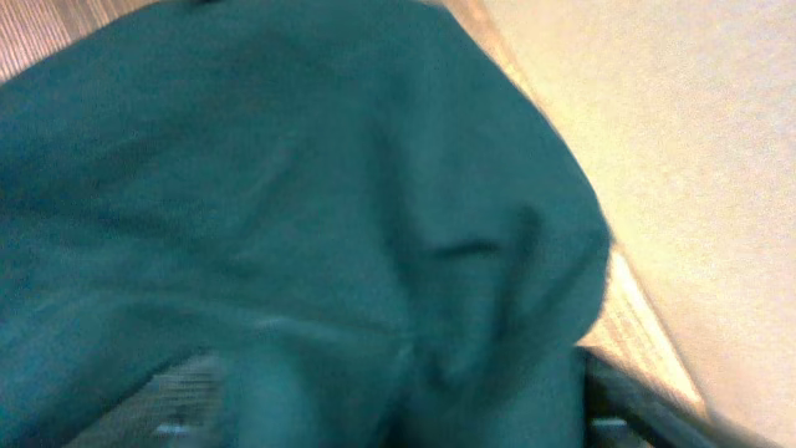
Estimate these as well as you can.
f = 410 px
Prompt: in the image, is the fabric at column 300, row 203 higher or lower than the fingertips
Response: In the image, the fabric at column 300, row 203 appears higher than the fingertips.

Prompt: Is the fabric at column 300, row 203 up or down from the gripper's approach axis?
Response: Move down.

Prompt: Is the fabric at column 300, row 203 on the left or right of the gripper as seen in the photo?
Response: It's left for the fabric at column 300, row 203.

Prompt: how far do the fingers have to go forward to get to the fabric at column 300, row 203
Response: Estimated 5.8 inches.

